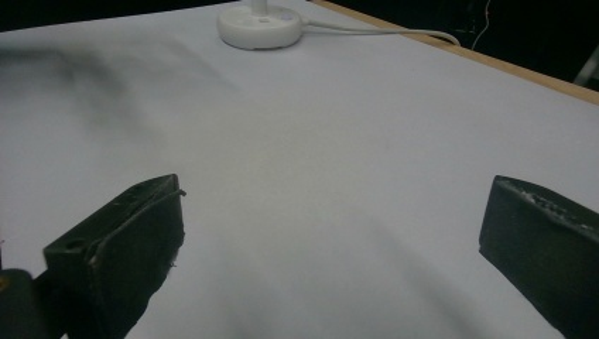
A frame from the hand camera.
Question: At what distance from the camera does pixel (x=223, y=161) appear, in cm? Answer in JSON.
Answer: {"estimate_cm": 23.5}

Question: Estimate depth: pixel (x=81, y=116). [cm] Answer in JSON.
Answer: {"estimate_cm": 27.5}

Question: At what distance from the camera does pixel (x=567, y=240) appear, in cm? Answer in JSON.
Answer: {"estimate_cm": 6.3}

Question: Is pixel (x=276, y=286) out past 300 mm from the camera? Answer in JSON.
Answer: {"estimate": false}

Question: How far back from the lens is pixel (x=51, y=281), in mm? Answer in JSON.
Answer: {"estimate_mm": 58}

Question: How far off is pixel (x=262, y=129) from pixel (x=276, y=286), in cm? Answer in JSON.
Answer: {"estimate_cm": 14.6}

